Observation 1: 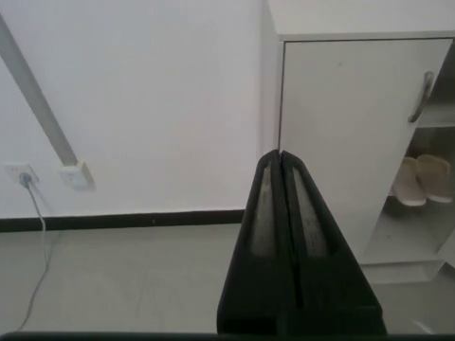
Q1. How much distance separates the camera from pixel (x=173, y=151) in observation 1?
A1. About 89.5 cm

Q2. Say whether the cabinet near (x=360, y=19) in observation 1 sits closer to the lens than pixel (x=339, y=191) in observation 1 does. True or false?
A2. True

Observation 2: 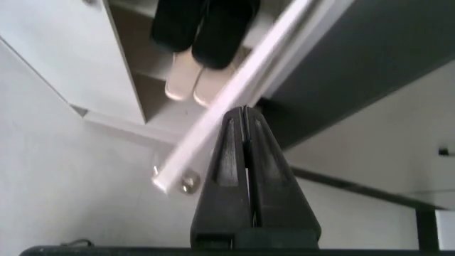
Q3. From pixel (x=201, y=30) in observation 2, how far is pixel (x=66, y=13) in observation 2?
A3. About 23.5 cm

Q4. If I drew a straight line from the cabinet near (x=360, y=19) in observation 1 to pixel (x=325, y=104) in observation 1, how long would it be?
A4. About 12.3 cm

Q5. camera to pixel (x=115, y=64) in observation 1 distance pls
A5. About 72.5 cm

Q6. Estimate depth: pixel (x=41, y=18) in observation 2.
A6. About 43.2 cm

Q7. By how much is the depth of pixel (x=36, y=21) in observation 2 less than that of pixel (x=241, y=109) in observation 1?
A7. 35.0 cm

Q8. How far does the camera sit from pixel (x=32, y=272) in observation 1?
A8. About 103.5 cm

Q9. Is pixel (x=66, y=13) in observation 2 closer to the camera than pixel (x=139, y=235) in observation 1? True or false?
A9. True

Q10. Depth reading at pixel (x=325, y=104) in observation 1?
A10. About 46.0 cm

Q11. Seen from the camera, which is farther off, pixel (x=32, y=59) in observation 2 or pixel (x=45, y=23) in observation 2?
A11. Pixel (x=32, y=59) in observation 2

